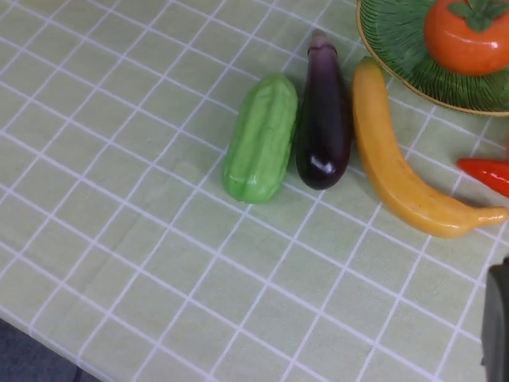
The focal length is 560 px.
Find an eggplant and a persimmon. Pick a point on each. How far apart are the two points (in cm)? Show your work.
Eggplant: at (323, 136), depth ≈ 45.2 cm
Persimmon: at (479, 23), depth ≈ 45.7 cm
Offset in the image plane ≈ 15.8 cm
Depth offset = 45.7 - 45.2 = 0.5 cm
Distance = √(offset in the image plane² + depth offset²) = √(15.8² + 0.5²) = 15.8 cm
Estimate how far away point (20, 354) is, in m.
1.17
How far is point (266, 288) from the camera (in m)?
0.44
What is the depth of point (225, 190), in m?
0.47
